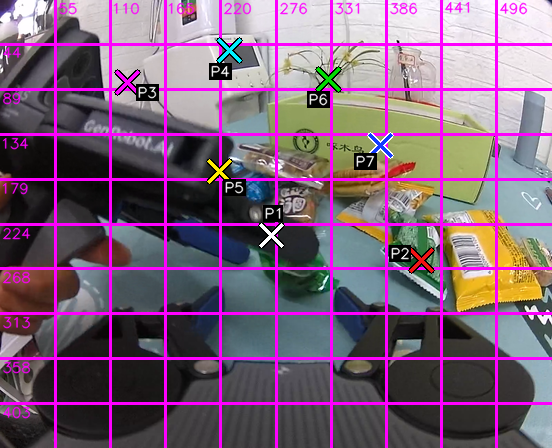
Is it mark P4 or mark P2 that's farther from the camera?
Mark P4
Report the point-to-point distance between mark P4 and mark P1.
80.9 cm
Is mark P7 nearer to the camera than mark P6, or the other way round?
Mark P7
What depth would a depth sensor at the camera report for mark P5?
6.9 cm
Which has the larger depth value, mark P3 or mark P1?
Mark P3
